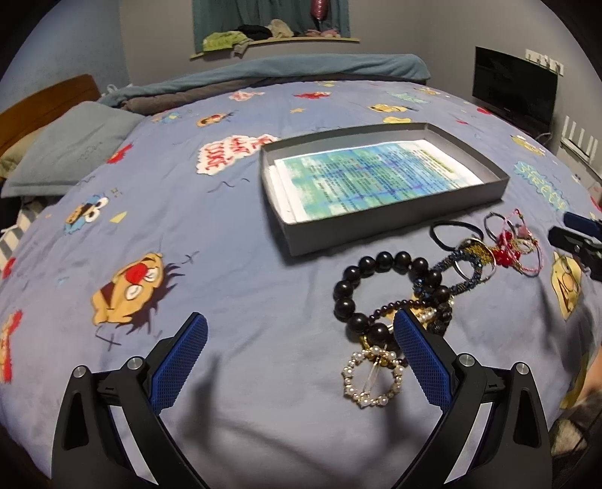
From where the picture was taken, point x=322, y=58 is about 35 in away.
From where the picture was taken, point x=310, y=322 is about 6 in away.
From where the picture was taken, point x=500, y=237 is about 7 in away.
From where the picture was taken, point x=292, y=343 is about 6 in away.
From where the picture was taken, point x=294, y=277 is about 7 in away.
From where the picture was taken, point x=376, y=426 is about 4 in away.
